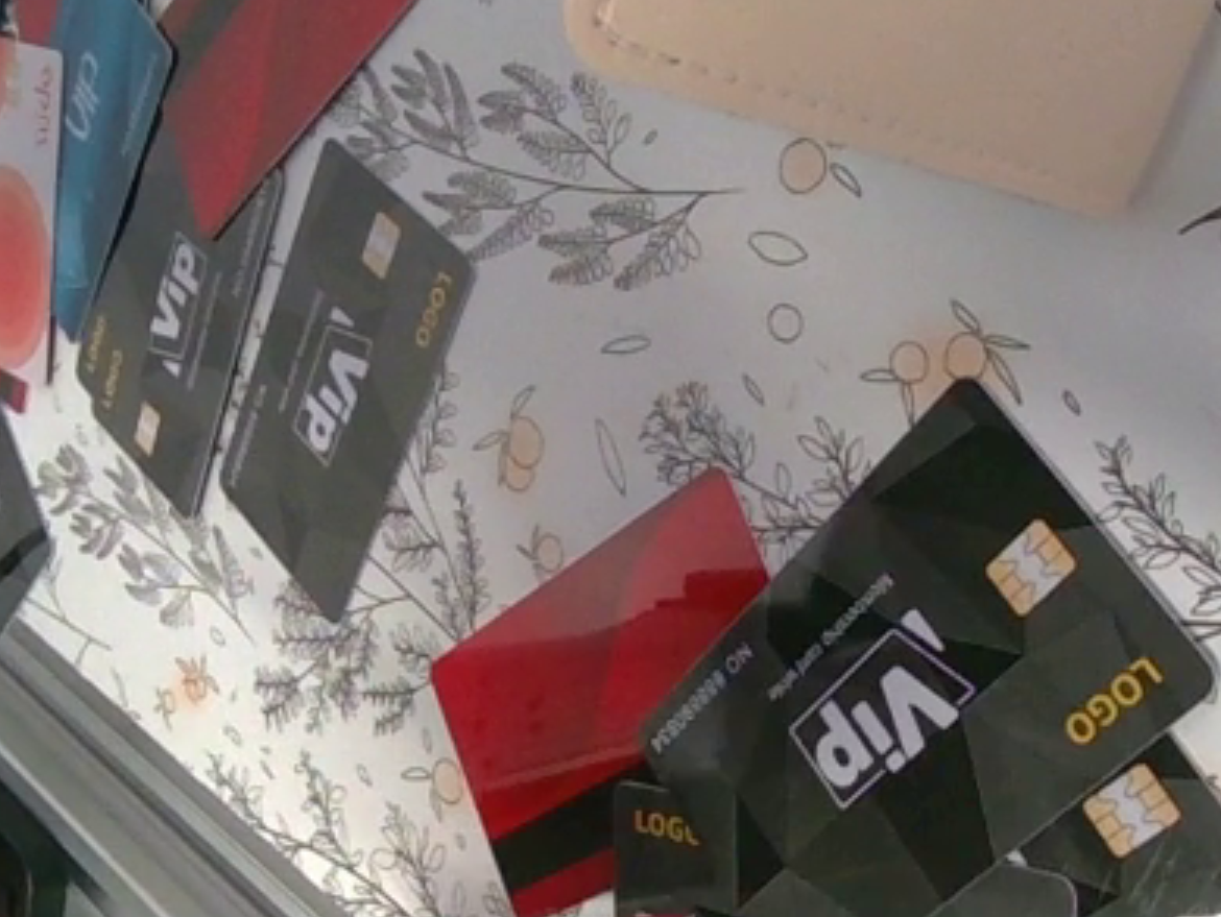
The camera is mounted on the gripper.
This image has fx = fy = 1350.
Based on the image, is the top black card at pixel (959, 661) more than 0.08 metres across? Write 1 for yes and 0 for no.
0
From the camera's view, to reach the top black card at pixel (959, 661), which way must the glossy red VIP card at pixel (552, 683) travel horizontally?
Right
